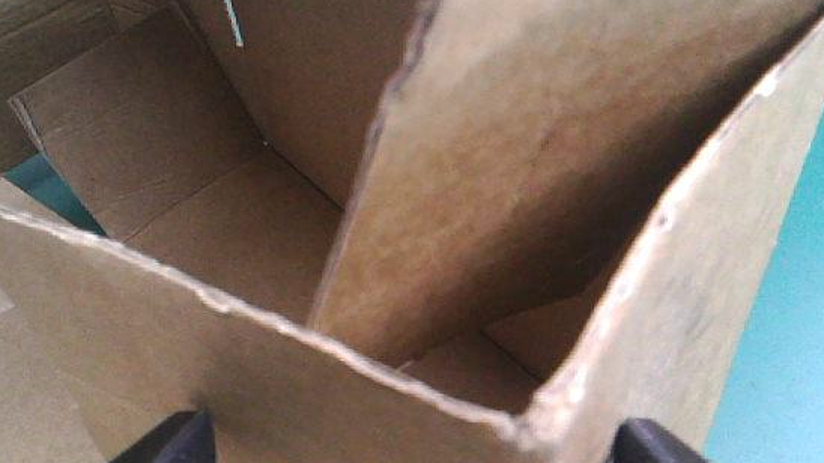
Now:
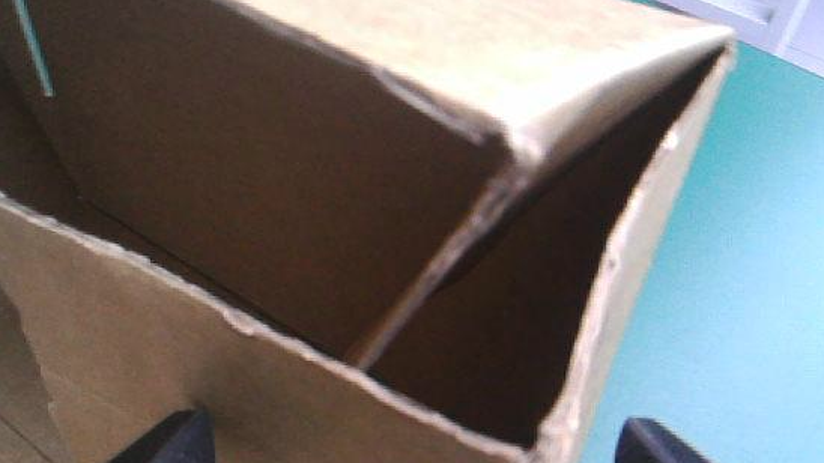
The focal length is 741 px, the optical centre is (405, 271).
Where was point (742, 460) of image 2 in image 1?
out of view
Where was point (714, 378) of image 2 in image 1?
out of view
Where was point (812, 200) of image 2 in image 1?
out of view
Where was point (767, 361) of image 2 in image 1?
out of view
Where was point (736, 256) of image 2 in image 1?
out of view
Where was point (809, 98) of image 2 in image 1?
out of view
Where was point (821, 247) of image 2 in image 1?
out of view
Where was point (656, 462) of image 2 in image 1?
on the gripper
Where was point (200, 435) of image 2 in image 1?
on the gripper
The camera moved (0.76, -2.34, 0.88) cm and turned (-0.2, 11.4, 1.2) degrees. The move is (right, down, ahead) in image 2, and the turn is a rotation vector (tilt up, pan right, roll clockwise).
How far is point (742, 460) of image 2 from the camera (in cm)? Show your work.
Same point in image 1: out of view, so can't triangulate
Depth ~ 30.8 cm
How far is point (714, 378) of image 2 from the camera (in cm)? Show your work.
Same point in image 1: out of view, so can't triangulate
Depth ~ 33.7 cm
